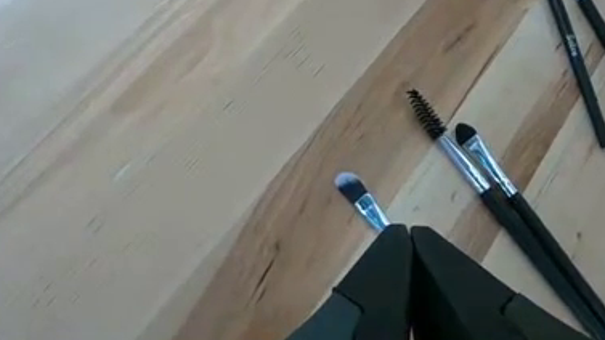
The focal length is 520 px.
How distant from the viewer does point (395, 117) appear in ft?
0.736

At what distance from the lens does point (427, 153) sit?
0.719ft

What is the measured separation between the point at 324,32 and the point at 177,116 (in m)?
0.075

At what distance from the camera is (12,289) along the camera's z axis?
0.631 ft

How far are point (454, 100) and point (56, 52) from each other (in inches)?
6.67

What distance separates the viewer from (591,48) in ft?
0.803

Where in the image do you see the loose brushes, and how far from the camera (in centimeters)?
(501,207), 20.9 centimeters

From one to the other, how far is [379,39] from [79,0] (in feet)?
0.429

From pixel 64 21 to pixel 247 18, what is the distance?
75 millimetres

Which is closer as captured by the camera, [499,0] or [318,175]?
[318,175]

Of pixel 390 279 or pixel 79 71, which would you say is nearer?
pixel 390 279

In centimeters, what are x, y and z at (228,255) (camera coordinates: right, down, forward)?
(-2.7, 3.2, 20.0)

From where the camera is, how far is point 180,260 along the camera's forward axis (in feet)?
0.652

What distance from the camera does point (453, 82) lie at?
0.232 m

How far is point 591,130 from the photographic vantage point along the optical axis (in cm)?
22.9

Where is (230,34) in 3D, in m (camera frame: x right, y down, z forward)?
(-0.031, -0.060, 0.233)

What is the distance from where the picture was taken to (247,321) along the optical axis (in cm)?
19.3

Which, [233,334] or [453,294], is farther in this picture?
[233,334]
